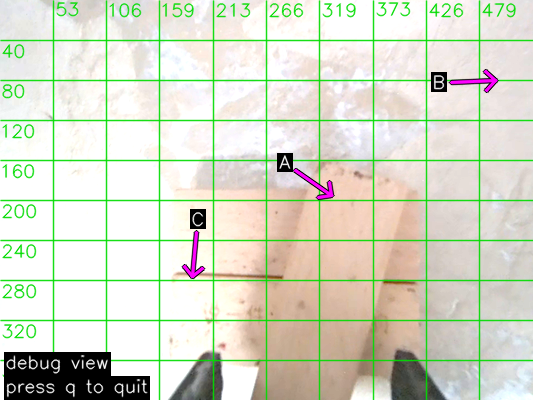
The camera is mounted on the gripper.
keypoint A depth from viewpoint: 9.5 cm
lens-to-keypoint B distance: 11.0 cm
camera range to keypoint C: 12.1 cm
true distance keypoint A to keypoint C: 5.2 cm
